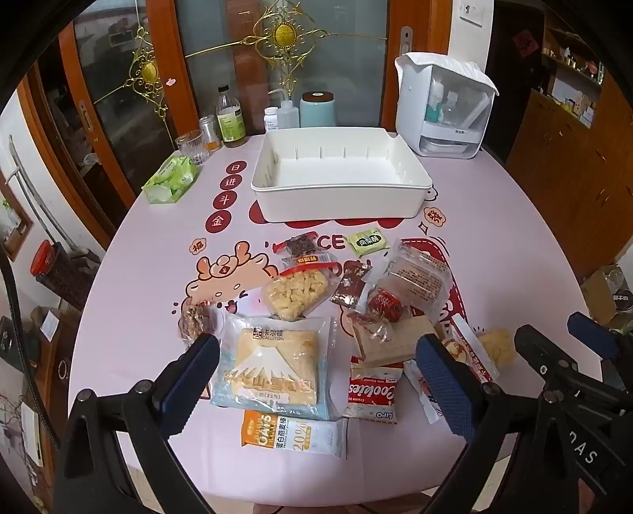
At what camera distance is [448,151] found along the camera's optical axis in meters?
0.57

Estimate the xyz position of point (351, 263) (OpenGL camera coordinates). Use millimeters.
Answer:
(59, 7, -385)

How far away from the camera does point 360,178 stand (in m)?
0.52

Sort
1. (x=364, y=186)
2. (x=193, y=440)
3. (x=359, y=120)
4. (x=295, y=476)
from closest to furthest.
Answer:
1. (x=295, y=476)
2. (x=193, y=440)
3. (x=364, y=186)
4. (x=359, y=120)

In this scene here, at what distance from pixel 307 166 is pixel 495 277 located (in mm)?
479

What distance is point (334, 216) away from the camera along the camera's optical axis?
433mm

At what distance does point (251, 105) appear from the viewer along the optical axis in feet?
2.06

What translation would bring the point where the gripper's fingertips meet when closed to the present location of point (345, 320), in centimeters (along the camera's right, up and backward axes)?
(4.3, -3.8, -20.4)

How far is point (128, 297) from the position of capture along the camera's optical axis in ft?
1.18

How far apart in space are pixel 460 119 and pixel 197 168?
749 mm

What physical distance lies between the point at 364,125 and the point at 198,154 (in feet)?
1.78

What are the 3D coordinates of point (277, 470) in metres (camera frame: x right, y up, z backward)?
(-0.045, -0.246, -0.217)

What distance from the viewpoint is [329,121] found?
590mm

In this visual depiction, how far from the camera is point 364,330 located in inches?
12.19

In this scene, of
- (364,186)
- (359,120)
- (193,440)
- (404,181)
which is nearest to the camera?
(193,440)

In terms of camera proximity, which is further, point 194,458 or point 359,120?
point 359,120

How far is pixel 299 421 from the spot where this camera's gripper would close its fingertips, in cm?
18.2

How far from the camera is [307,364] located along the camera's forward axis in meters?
0.28

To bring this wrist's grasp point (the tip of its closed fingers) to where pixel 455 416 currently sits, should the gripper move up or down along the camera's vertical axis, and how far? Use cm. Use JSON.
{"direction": "down", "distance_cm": 1.7}

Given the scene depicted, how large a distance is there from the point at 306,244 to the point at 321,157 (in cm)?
30.6

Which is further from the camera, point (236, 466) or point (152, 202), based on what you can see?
point (152, 202)

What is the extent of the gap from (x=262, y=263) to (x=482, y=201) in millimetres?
534

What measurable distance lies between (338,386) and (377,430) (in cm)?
7.8

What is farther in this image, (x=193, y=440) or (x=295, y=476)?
(x=193, y=440)

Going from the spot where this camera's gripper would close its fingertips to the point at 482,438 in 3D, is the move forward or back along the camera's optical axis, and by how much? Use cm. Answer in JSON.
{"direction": "back", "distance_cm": 8.8}

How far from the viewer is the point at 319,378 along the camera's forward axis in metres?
0.28

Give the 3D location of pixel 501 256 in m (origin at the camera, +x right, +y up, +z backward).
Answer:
(0.382, 0.025, -0.389)
